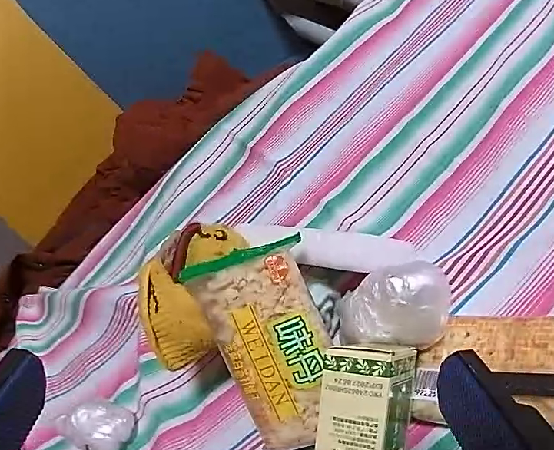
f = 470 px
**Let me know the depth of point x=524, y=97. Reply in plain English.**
Roughly 0.272 meters from the viewpoint.

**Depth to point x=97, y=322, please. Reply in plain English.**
The depth is 0.401 meters.

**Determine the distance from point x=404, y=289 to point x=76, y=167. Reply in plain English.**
Looks like 0.885 meters.

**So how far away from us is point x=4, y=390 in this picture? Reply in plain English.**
It's 0.082 meters away.

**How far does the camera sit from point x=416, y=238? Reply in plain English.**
Roughly 0.268 meters from the viewpoint.

